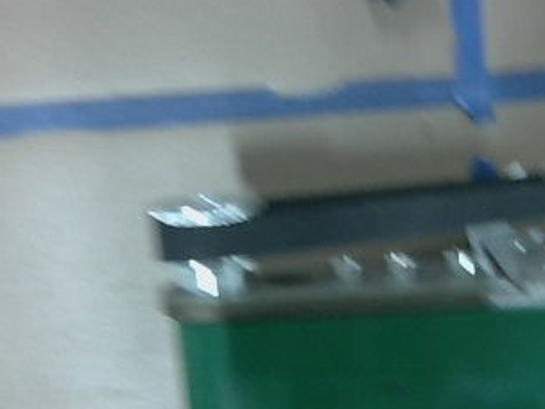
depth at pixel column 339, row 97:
0.26 m
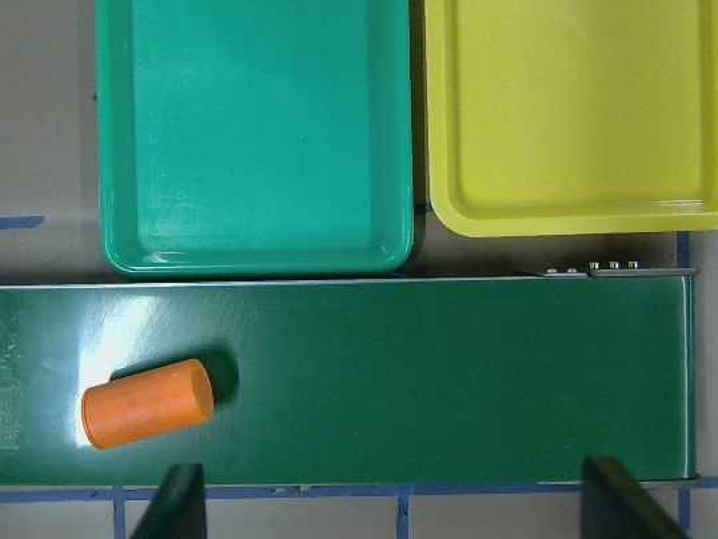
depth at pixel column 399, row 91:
0.50 m
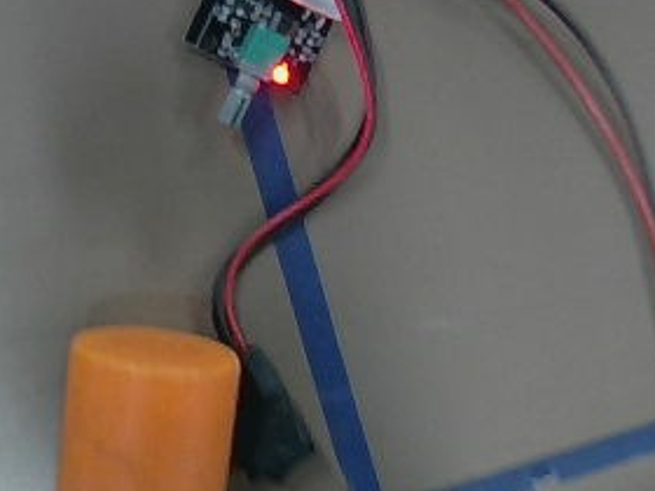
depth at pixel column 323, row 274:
0.32 m
